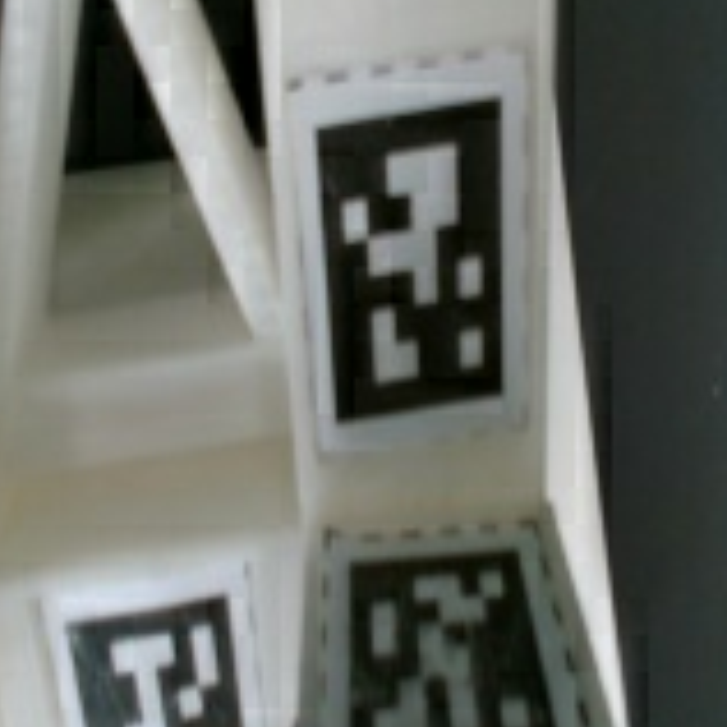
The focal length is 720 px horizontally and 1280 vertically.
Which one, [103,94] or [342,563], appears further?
[103,94]

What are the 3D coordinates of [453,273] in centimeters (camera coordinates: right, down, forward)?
(1.0, -0.5, 7.8)

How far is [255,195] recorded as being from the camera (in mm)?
89

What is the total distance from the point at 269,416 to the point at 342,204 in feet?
0.077

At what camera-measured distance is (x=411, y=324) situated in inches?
3.12

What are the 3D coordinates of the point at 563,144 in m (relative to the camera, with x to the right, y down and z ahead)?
(0.049, -0.030, 0.176)

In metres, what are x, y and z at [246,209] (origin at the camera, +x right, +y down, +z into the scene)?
(-0.014, -0.010, 0.088)

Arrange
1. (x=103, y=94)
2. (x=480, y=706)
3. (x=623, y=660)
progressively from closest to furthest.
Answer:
(x=480, y=706), (x=103, y=94), (x=623, y=660)

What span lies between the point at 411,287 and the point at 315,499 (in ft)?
0.059

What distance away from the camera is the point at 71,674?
0.301 feet

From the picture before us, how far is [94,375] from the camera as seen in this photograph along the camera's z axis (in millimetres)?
91

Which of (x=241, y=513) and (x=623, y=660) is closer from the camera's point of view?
(x=241, y=513)

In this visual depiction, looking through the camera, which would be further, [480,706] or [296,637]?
[296,637]

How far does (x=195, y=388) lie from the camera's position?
0.299 feet

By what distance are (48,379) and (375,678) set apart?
1.93 inches

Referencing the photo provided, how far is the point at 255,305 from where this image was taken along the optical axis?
3.55 inches

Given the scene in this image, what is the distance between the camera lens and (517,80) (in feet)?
0.241

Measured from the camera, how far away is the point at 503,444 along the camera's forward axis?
0.271 ft

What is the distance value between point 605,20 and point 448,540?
0.114 meters

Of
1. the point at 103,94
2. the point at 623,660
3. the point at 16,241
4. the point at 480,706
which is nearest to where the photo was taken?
the point at 480,706

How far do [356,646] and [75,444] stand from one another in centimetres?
4.4

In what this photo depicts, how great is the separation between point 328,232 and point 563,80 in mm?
113

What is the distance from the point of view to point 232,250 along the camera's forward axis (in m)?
0.089
